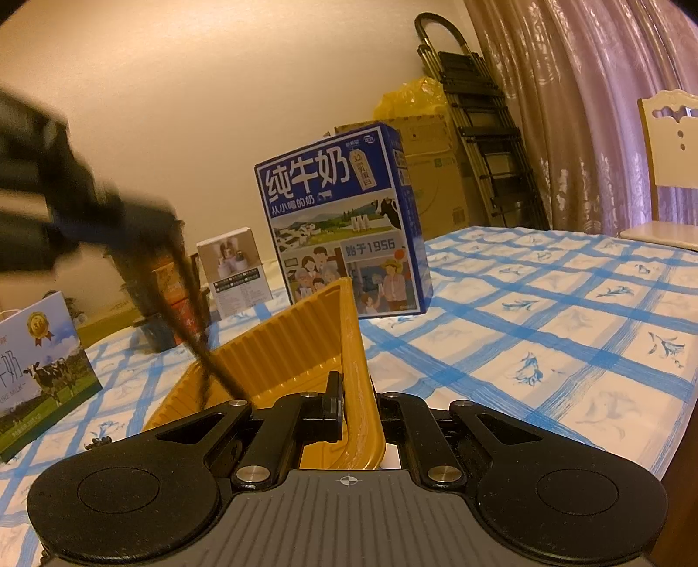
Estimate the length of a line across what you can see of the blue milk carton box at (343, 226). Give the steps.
Actual size ≈ 27.7 cm
Edges: (323, 139), (366, 318)
Size in pixels = sqrt((366 - 323)^2 + (318 - 139)^2) = 184 px
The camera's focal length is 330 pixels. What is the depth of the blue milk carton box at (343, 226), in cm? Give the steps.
Depth = focal length * actual size / size in pixels = 330 * 27.7 / 184 = 49.7 cm
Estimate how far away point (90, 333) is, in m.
0.818
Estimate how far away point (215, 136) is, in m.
1.139
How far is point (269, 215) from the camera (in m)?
0.506
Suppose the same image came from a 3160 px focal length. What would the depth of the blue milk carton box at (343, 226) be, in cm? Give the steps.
Depth = focal length * actual size / size in pixels = 3160 * 27.7 / 184 = 475.7 cm
